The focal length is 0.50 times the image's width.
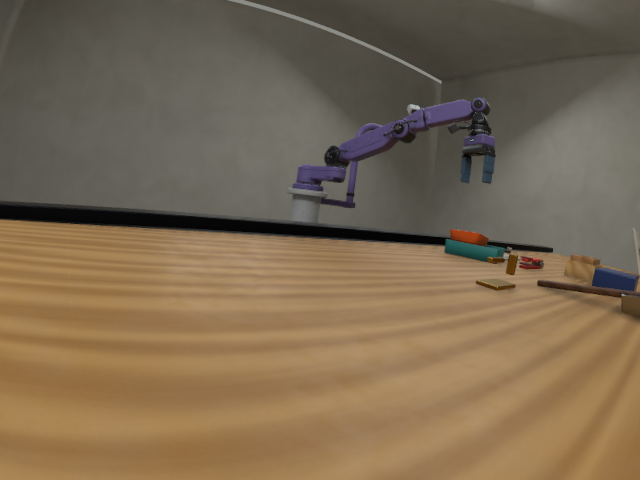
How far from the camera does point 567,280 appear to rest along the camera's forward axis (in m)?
0.704

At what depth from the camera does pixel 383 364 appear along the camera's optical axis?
217 millimetres

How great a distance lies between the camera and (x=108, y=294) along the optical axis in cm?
25.9

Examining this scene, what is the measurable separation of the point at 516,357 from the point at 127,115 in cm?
354.5

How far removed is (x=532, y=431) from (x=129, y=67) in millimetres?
3753

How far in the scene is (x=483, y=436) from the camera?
134mm

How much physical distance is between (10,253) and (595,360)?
2.321ft

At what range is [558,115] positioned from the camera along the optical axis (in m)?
2.881

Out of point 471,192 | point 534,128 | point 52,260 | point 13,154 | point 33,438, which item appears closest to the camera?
point 33,438

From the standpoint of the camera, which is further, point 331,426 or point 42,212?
point 42,212

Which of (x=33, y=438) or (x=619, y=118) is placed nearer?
(x=33, y=438)

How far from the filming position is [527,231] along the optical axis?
10.888ft

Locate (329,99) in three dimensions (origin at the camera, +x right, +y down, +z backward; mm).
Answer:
(119, -1763, -3775)

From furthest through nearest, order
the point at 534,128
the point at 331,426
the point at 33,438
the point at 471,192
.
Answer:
the point at 471,192
the point at 534,128
the point at 331,426
the point at 33,438

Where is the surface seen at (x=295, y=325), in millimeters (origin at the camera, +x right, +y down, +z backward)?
(-21, 74, -271)

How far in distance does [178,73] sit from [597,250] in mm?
4837

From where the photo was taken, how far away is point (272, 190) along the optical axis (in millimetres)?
3638

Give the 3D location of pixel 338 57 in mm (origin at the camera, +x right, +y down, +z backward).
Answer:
(241, -2376, -3722)

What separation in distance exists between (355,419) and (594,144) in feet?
13.070

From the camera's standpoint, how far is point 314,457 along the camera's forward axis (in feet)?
0.390

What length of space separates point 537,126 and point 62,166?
5.353 metres

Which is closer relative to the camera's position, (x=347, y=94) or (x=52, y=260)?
(x=52, y=260)

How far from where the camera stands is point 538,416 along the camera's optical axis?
0.482 ft
